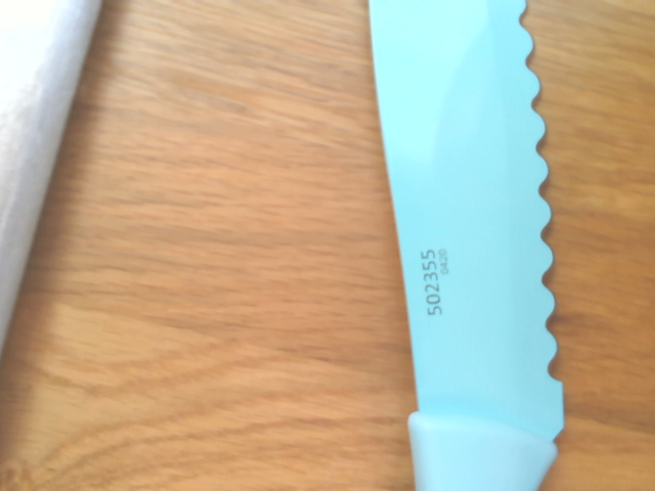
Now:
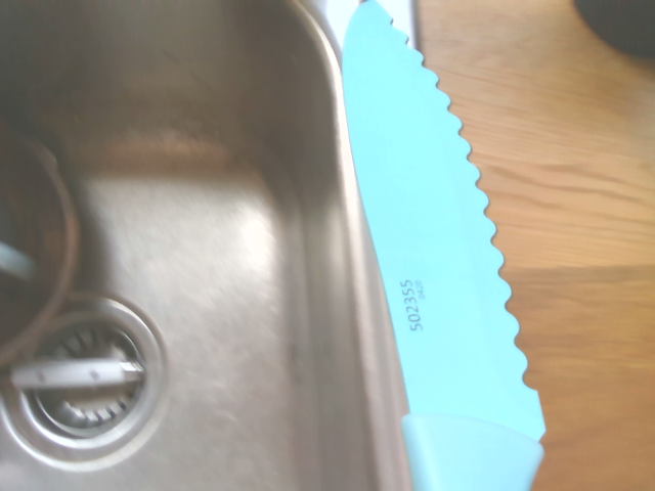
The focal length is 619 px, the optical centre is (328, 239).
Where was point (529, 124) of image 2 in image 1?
out of view
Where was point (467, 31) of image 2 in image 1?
out of view
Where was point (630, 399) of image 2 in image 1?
[338, 183]
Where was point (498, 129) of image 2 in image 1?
out of view
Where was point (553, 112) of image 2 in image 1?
out of view
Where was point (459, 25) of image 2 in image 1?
out of view
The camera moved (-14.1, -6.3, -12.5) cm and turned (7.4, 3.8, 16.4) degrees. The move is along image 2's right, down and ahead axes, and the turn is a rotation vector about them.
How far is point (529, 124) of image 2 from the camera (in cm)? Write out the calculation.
Match in image 1: out of view, so can't triangulate
Estimated depth ≈ 29.3 cm
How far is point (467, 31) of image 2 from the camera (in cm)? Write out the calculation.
Match in image 1: out of view, so can't triangulate
Estimated depth ≈ 29.8 cm
